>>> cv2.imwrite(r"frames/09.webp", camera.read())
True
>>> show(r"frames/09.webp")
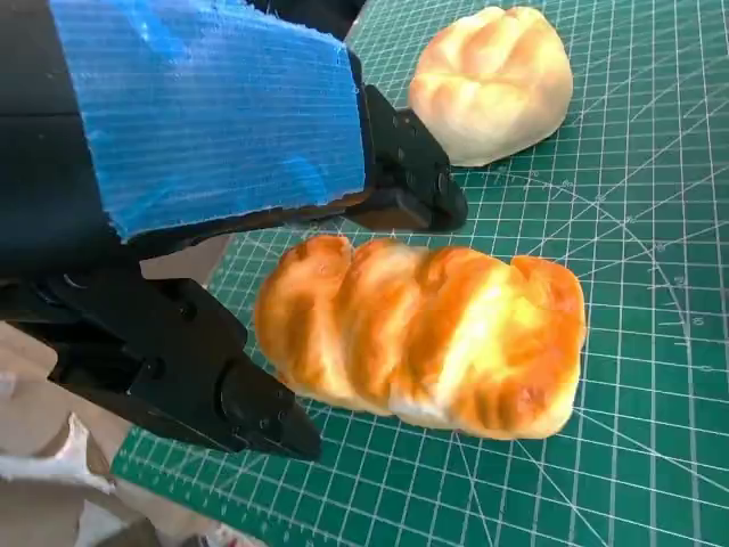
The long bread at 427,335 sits 13 cm from the camera.
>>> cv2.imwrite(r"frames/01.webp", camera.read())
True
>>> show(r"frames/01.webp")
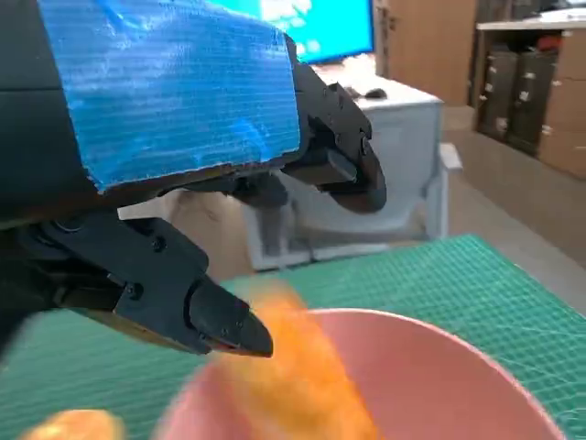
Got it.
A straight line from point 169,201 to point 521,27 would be 264 cm long.
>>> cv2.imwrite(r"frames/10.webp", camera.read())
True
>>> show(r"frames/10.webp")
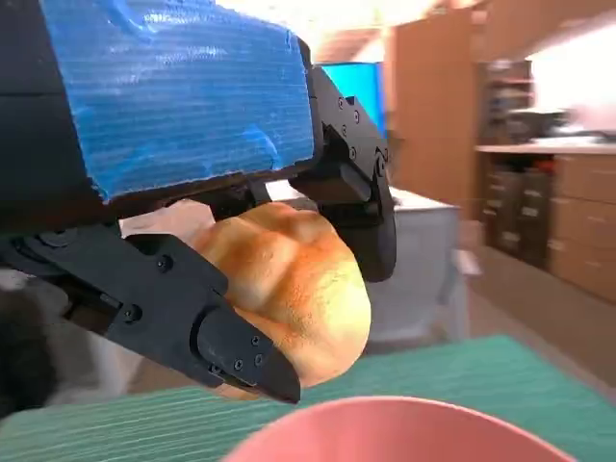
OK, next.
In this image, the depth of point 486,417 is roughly 21 cm.
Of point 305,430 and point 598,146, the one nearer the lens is point 305,430.
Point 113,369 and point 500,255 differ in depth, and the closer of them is point 113,369.
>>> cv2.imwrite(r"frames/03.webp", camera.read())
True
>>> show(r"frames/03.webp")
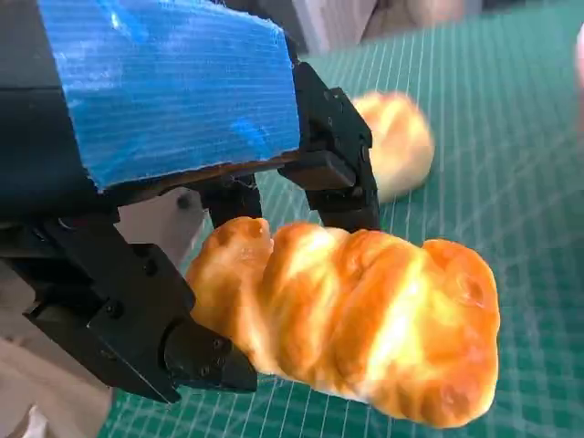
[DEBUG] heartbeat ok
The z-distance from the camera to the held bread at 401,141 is 22 cm.
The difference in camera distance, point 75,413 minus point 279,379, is 38 cm.
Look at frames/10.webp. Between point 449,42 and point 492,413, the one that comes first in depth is point 492,413.
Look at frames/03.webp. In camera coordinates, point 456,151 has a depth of 25 cm.
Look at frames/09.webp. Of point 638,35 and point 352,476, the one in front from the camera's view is point 352,476.
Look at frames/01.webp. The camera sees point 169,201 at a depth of 228 cm.
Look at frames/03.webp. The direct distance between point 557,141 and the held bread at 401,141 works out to 10 cm.
